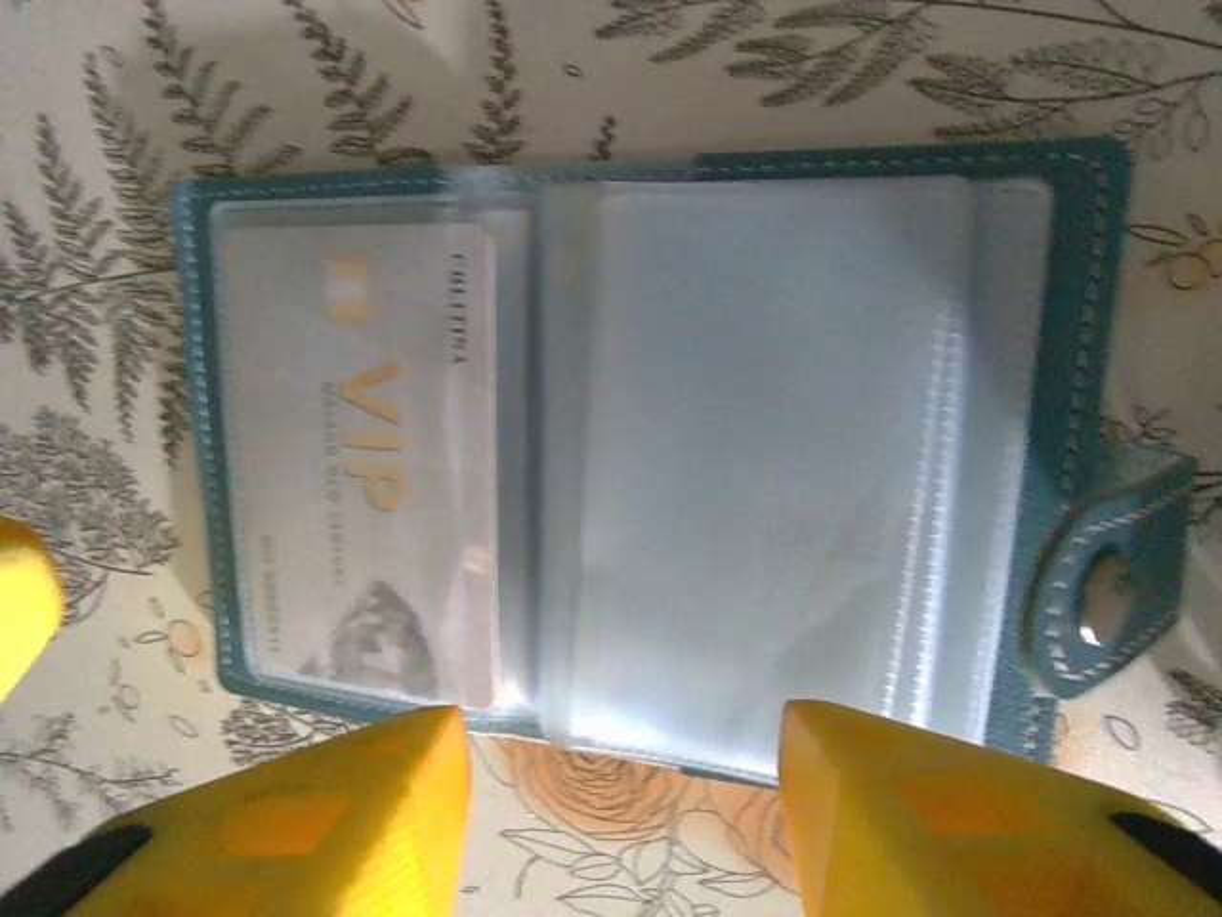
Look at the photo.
1. Does dragging the pale credit card seen at 358,329 rightward take it away from the middle of the image?
no
2. If you stood in front of the camera looking at it, would the teal card holder seen at 795,392 be on your right?
no
3. With sorted(objs, key=lambda o: -o.x), would the pale credit card seen at 358,329 appear before or after a detection at the image's centre column?
after
4. Does the part of the teal card holder seen at 795,392 lie within pixel columns 0 to width / 2?
no
5. In a largest-first ranking, would it be wrong to place the teal card holder seen at 795,392 behind the pale credit card seen at 358,329?
yes
